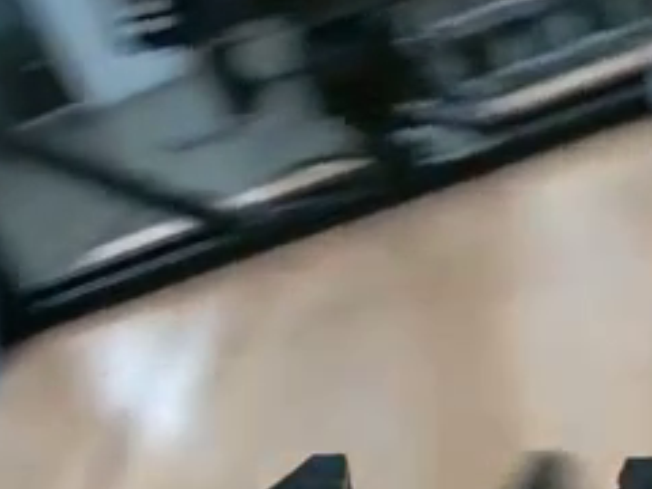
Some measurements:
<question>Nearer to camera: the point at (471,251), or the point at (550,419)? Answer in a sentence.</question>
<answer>The point at (550,419) is closer.</answer>
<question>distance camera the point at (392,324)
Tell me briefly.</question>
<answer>Close to 54.4 centimetres.</answer>
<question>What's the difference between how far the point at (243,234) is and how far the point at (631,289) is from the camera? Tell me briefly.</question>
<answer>Close to 28.0 centimetres.</answer>
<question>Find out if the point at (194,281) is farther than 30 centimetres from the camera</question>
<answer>yes</answer>
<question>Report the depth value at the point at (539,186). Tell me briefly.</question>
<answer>About 64.6 centimetres from the camera.</answer>
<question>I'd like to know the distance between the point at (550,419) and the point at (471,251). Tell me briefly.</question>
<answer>Somewhere around 21.2 centimetres.</answer>
